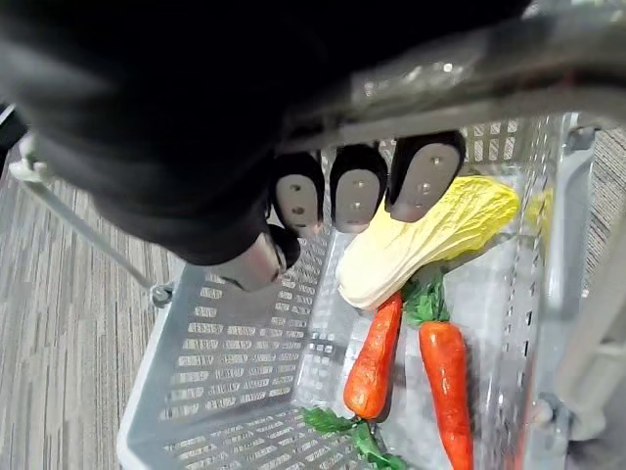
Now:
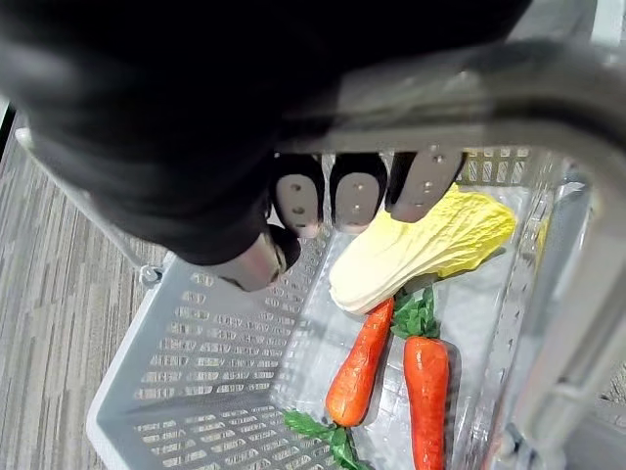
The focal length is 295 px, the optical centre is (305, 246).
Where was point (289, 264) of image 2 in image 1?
on the gripper
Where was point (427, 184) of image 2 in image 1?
on the gripper
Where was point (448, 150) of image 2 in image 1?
on the gripper
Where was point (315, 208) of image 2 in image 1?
on the gripper
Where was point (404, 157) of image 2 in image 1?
on the gripper
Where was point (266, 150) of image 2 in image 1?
on the gripper
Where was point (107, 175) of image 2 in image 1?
on the gripper
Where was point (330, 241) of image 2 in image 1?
hidden
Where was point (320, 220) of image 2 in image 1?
on the gripper
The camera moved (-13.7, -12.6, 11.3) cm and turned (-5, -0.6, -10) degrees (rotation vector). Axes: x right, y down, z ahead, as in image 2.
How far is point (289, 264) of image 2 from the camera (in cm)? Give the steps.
In image 1: it moves with the camera, so can't triangulate
Depth ~ 11.4 cm
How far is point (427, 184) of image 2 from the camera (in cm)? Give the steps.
In image 1: it moves with the camera, so can't triangulate
Depth ~ 9.0 cm
